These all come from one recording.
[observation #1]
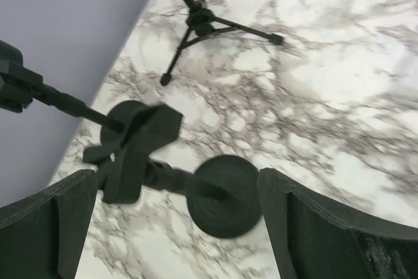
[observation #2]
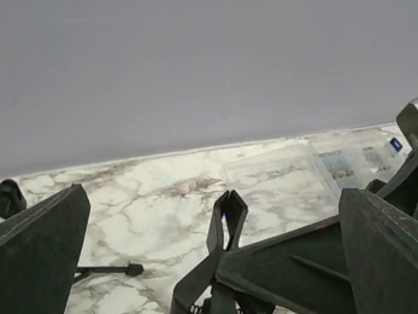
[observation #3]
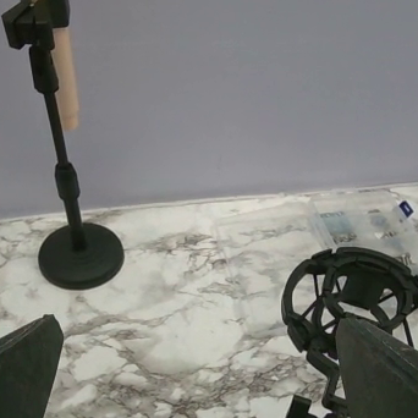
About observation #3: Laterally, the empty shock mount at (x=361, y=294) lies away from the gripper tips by 0.093 metres to the right.
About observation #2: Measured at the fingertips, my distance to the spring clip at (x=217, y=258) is 0.111 metres.
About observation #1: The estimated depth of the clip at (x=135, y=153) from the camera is 0.198 metres.
